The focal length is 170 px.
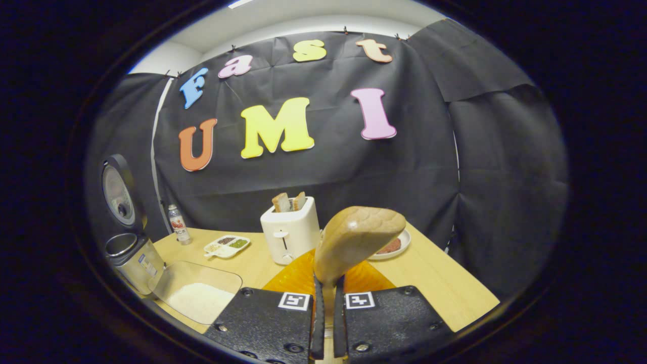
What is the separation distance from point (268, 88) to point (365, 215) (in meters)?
0.909

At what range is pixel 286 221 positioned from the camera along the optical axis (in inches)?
14.69

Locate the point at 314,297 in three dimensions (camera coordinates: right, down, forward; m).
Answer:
(-0.006, 0.076, 0.075)

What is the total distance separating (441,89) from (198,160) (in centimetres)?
145.2

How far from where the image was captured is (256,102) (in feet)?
2.223

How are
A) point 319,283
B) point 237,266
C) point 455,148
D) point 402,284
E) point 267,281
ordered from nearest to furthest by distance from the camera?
point 319,283
point 402,284
point 267,281
point 237,266
point 455,148

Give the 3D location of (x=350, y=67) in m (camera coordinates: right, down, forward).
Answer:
(0.137, -0.732, 0.653)

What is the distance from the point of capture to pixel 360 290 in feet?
0.258

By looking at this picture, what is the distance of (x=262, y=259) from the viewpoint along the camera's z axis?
1.388ft

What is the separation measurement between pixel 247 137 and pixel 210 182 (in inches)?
12.96

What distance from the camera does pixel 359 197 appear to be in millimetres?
708

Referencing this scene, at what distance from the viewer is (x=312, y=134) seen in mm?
692

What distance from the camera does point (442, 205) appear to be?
691 millimetres

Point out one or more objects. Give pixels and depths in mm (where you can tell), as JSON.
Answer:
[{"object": "small divided tray", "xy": [228, 245], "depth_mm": 484}, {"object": "plate", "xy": [405, 244], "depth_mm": 392}, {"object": "wooden spoon", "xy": [357, 233], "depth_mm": 69}, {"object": "bottle", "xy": [178, 224]}, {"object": "white toaster", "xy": [290, 230], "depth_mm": 375}]

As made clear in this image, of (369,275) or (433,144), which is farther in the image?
(433,144)

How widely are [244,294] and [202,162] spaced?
2.961 feet

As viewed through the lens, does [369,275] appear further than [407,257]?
No

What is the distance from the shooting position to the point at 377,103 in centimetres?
65.3
